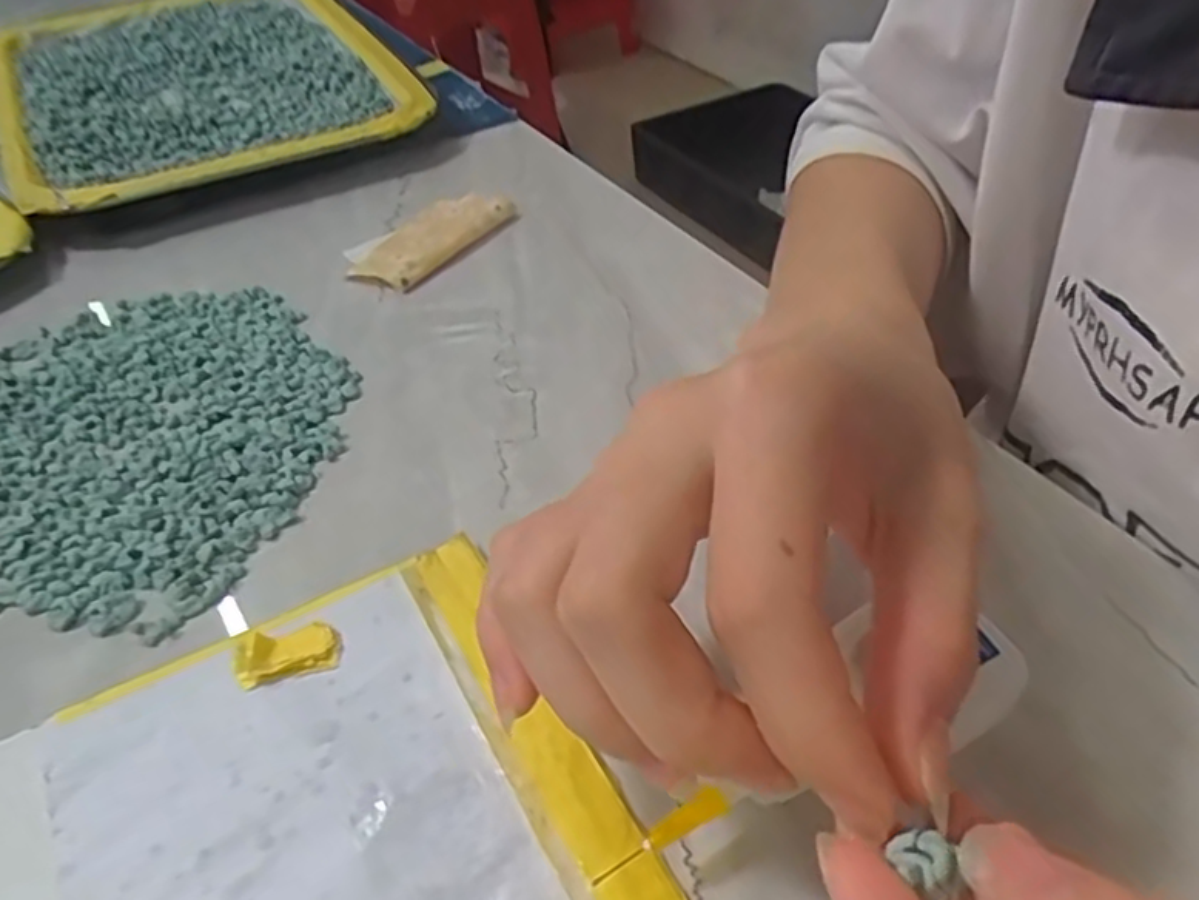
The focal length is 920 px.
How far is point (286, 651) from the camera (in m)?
0.220
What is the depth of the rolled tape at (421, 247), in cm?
38.0
